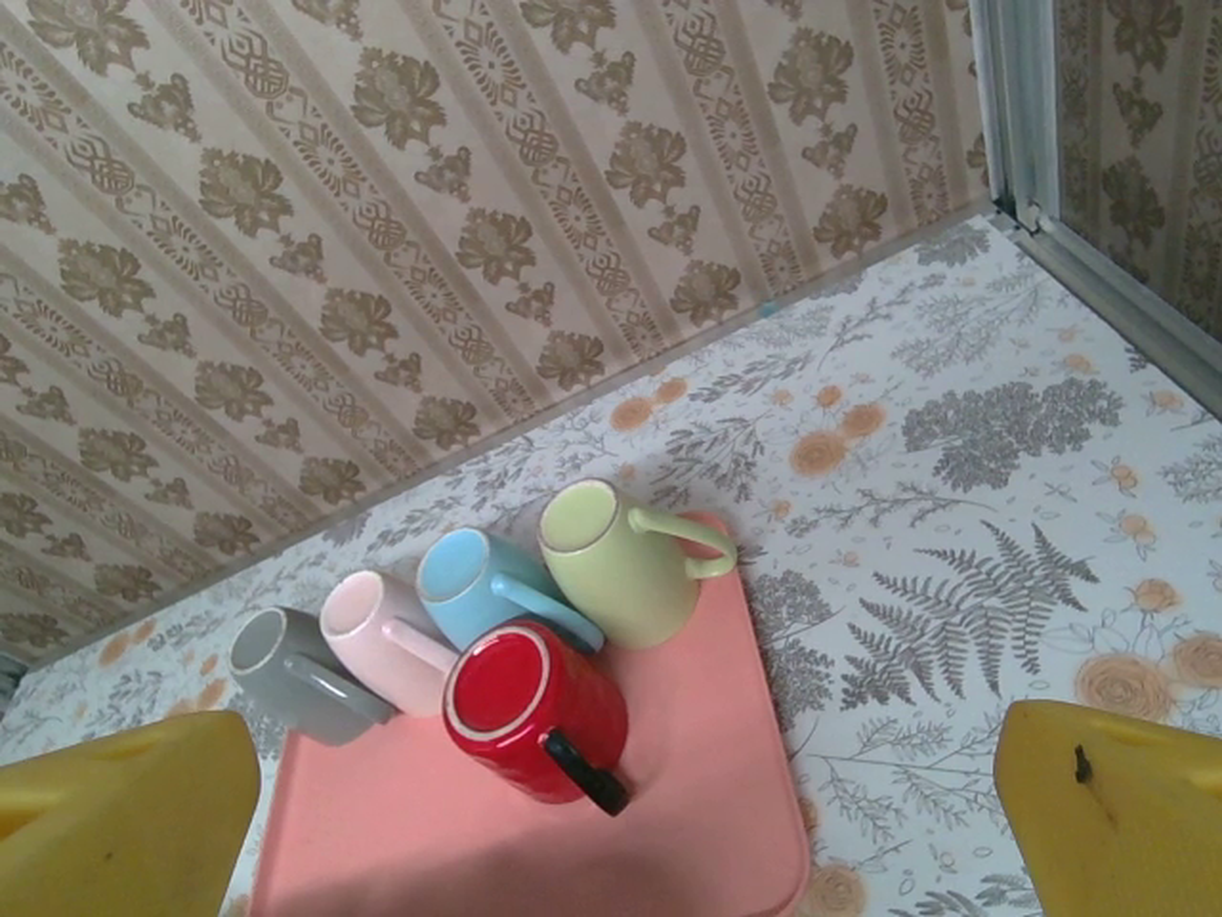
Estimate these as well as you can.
- If the grey mug at pixel (281,660) and the light blue mug at pixel (478,581) were swept rightward together in the camera's view, which of the light blue mug at pixel (478,581) or the grey mug at pixel (281,660) would be at the back, liable to be bumped from behind?
- The grey mug.
- Name the side of the light blue mug at pixel (478,581) where the grey mug at pixel (281,660) is, left or right.
- Left.
- Between the light pink mug at pixel (379,631) and the image centre, which has the smaller pixel x-coordinate, the centre or the object?
- The object.
- Which way should I slide the picture under the crop box to centre the light pink mug at pixel (379,631), right or left?
- Right.
